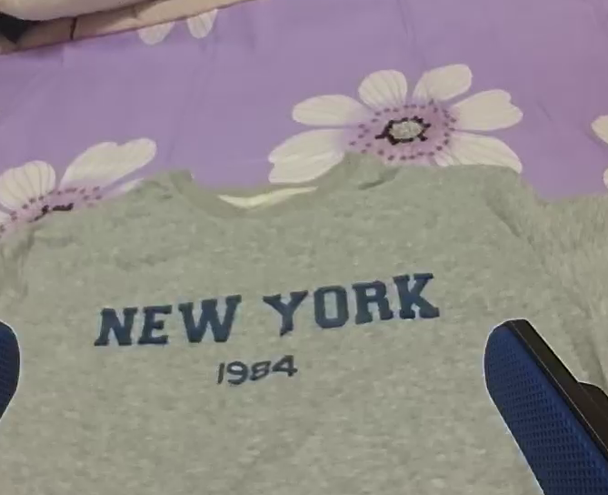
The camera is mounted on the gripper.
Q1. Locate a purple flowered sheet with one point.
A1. (484, 30)

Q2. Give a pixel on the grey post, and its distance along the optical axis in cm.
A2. no grey post in view

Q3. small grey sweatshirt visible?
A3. yes

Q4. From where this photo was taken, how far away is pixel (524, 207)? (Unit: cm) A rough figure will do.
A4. 38 cm

